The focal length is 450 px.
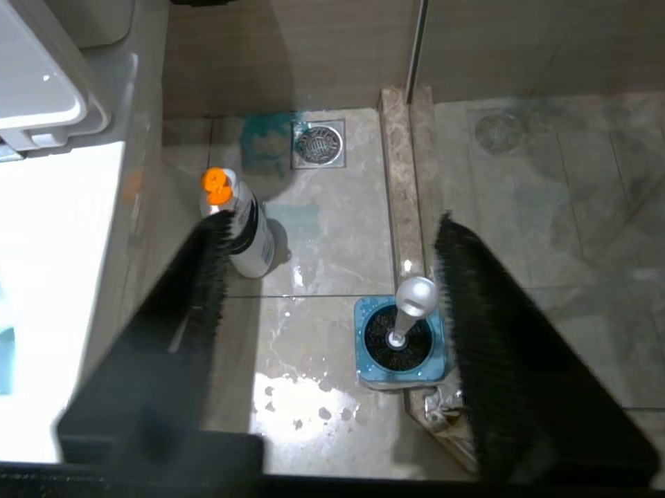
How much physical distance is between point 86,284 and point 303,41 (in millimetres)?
530

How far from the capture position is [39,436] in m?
0.288

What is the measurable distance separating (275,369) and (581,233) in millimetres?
531

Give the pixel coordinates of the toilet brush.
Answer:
(411, 305)

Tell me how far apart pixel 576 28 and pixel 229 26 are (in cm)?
50.3

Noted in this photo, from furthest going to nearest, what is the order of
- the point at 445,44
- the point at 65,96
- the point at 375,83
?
the point at 375,83 → the point at 445,44 → the point at 65,96

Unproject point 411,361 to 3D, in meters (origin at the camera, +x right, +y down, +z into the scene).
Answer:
(0.090, 0.130, 0.526)

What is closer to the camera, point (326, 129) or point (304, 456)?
point (304, 456)

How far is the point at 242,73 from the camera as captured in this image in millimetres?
749

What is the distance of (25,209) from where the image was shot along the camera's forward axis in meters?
0.338

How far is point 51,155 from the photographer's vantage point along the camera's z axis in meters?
0.350

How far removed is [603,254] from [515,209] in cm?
14.5

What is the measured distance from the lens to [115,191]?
344 mm

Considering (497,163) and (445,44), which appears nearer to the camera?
(445,44)

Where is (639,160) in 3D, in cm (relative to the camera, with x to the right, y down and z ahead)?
(50.7, -14.8, 78.1)

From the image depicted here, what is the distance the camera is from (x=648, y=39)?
0.690 metres

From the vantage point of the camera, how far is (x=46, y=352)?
0.305m

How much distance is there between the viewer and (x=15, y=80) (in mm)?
282
